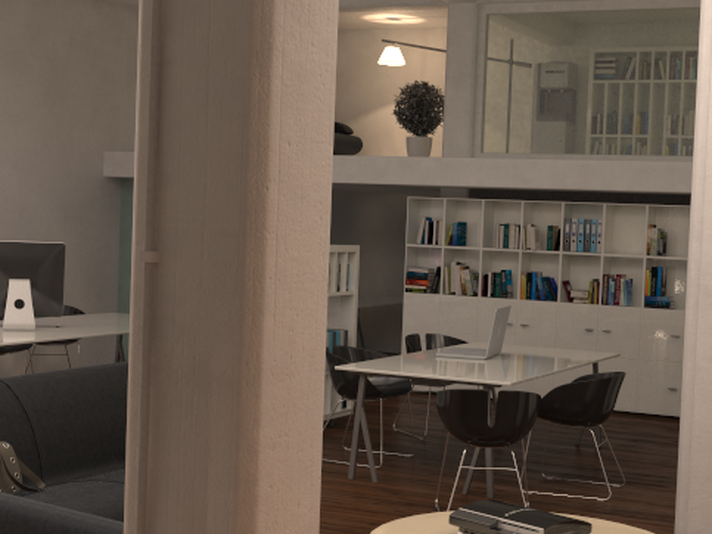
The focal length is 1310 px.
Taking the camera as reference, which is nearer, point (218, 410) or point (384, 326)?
point (218, 410)

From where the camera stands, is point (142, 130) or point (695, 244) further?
point (695, 244)

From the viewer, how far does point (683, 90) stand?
15603mm

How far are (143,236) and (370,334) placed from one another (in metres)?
18.5

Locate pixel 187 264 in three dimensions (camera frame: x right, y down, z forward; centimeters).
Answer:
(-43, -1, 338)

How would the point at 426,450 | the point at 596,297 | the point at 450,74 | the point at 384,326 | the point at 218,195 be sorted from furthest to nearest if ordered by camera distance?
1. the point at 384,326
2. the point at 450,74
3. the point at 596,297
4. the point at 426,450
5. the point at 218,195

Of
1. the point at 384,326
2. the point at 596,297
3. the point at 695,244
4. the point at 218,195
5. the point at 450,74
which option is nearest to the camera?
the point at 218,195

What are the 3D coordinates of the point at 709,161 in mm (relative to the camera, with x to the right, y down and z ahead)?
(2454, -732, 8961)

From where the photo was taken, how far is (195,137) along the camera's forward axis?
11.0 feet

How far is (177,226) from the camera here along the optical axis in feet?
11.1

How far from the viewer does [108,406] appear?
8.68 meters

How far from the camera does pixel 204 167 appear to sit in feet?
11.0

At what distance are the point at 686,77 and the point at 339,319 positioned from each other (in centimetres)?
528

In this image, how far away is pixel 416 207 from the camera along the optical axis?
16823 millimetres

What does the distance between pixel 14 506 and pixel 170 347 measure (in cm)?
161

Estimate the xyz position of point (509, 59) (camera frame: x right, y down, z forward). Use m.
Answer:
(1.96, -2.64, 16.63)

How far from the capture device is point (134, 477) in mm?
3468

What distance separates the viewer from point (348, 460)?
11816 millimetres

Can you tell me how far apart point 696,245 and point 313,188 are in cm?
610

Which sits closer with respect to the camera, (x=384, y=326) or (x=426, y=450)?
(x=426, y=450)

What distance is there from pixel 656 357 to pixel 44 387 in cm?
875

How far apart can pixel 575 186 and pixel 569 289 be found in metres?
1.38

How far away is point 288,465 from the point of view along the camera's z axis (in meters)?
3.47
